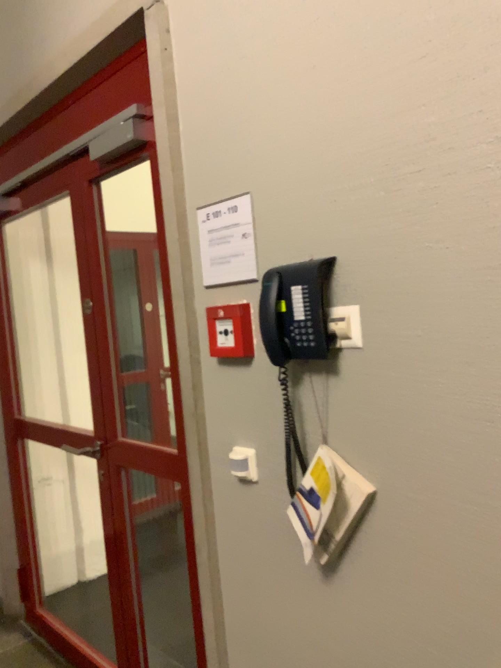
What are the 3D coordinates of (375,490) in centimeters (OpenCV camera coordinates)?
(26, 34, 115)

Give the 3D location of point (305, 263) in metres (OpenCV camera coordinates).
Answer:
(0.12, -0.13, 1.18)

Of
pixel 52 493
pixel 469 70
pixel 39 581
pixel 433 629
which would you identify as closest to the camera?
pixel 469 70

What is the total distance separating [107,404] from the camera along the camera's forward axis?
6.86 feet

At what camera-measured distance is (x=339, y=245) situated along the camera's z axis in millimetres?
1169

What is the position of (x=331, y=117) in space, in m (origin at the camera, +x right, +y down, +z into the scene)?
(0.17, -0.43, 1.15)

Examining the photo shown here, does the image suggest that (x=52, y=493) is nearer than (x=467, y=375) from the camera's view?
No

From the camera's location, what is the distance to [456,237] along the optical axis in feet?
3.20

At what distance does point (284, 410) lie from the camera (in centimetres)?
131

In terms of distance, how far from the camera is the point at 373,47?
1.07 m

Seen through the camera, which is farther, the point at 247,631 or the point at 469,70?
the point at 247,631

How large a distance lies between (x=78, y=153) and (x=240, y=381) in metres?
1.20

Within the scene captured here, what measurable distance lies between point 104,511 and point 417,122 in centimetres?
171

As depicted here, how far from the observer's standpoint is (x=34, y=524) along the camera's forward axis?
3012mm

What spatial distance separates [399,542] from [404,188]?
696 mm

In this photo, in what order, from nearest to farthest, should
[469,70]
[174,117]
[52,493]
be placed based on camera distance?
1. [469,70]
2. [174,117]
3. [52,493]

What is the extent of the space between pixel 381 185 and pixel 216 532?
1.04 meters

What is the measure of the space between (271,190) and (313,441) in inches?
22.9

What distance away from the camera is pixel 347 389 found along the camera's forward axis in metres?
1.18

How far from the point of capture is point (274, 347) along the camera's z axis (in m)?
1.24

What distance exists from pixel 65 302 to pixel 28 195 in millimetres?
902

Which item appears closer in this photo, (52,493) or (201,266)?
(201,266)

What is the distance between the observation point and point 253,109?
1.32 meters
